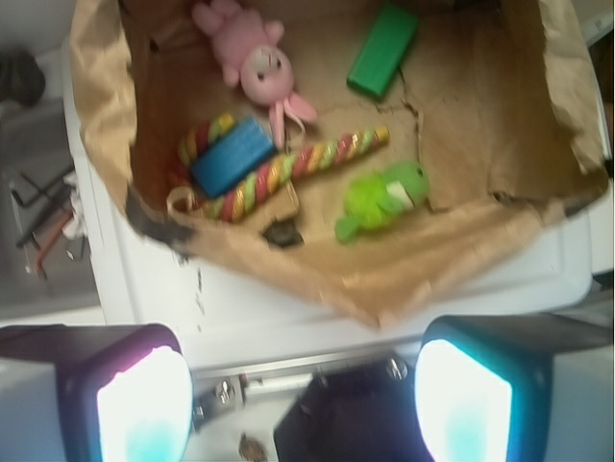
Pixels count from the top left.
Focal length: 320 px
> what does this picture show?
it's a view from above of some toys and blocks in a crumpled brown paper container, with a gripper at the bottom edge.
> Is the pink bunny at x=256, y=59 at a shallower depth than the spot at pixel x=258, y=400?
Yes
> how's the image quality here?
a bit soft and hazy, with glare at the bottom
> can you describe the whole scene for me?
an open brown paper bag or liner holds a few colourful things, including a pink plush bunny, a green toy, a blue block, a green block and a twisted striped cane-like object. it sits on a white surface, with some tools in a grey area on the left. two gripper fingers with glowing bright patches show at the bottom.
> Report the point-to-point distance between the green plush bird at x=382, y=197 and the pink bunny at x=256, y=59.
~12.1 centimeters
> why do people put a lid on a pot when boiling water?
it traps the heat so the water boils faster.
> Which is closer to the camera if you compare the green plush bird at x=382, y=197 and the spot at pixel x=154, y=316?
The green plush bird at x=382, y=197
